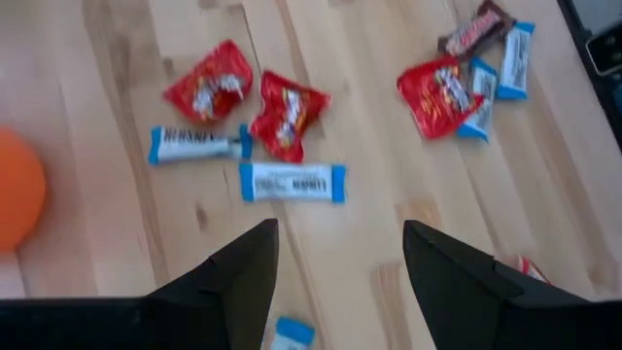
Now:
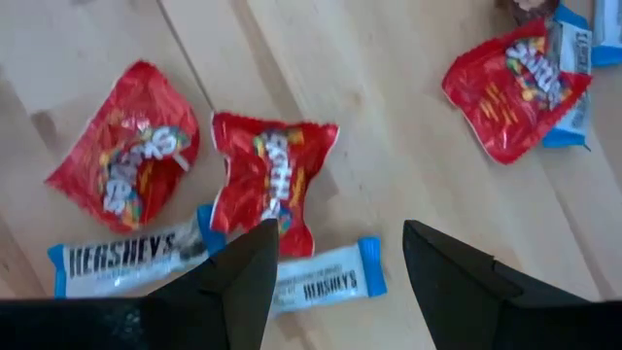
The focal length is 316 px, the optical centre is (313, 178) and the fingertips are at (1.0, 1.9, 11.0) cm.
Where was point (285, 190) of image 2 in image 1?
[294, 119]
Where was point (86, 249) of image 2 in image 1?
[174, 132]
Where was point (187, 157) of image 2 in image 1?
[243, 93]
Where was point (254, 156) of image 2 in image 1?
[280, 98]
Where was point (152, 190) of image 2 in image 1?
[219, 106]
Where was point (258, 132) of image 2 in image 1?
[285, 86]
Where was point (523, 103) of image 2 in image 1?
[444, 104]
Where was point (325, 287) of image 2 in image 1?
[306, 185]
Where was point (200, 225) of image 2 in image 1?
[241, 131]
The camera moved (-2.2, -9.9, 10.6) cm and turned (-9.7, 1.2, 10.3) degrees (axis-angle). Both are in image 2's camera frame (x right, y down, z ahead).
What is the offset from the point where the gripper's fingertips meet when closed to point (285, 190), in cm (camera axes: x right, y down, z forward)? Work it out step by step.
Same point in image 1: (294, 119)
Lens distortion: small
Without the rotation = (294, 119) rotated by (9.7, -1.2, -10.3) degrees = (271, 67)
Parallax in y = 67 − 190 = -123 px
Pixels from centre = 67 − 178 = -111 px
Depth = (focal length × move down − pixels from centre × move ahead) / parallax = (316 × (-9.9) − (-111) × 10.6) / (-123) = (-3128.4 − (-1176.6)) / (-123) = -1951.8 / (-123) = 15.9 cm
Right of the camera = (x − centre x) × depth / focal length = (285 − 313) × 15.9 / 316 = -1.4 cm
Down from the camera = (y − centre y) × depth / focal length = (190 − 178) × 15.9 / 316 = 0.6 cm
From the fingertips = (right, down, depth) − fingertips = (-1.4, 0.6, 15.9) − (1.0, 1.9, 11.0) = (-2.4, -1.3, 4.9) cm
Between the fingers? no
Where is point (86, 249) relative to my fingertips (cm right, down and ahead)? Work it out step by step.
Same point in image 1: (174, 132)
Lens distortion: small
Without the rotation = (174, 132) rotated by (9.7, -1.2, -10.3) degrees = (150, 103)
Parallax in y = 103 − 249 = -146 px
Pixels from centre = 103 − 178 = -75 px
Depth = (focal length × move down − pixels from centre × move ahead) / parallax = (316 × (-9.9) − (-75) × 10.6) / (-146) = (-3128.4 − (-795)) / (-146) = -2333.4 / (-146) = 16.0 cm
Right of the camera ≈ -11.7 cm
Down from the camera ≈ 3.7 cm
From the fingertips = (right, down, depth) − fingertips = (-11.7, 3.7, 16.0) − (1.0, 1.9, 11.0) = (-12.7, 1.8, 5.0) cm
Between the fingers? no
